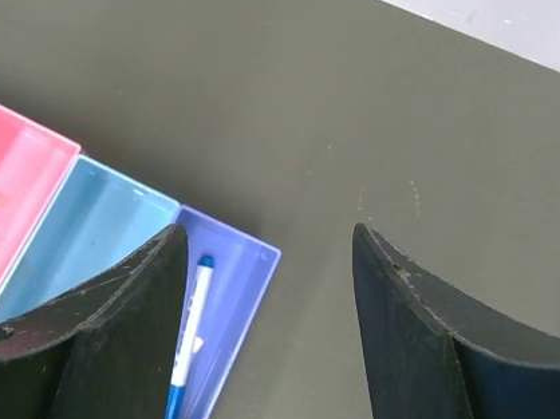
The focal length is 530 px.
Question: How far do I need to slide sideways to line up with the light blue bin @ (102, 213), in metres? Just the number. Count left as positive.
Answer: +0.134

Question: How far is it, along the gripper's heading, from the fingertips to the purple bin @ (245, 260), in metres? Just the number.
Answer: 0.126

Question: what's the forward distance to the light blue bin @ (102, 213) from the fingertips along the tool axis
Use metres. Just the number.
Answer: 0.149

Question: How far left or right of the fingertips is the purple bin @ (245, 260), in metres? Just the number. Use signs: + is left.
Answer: +0.025

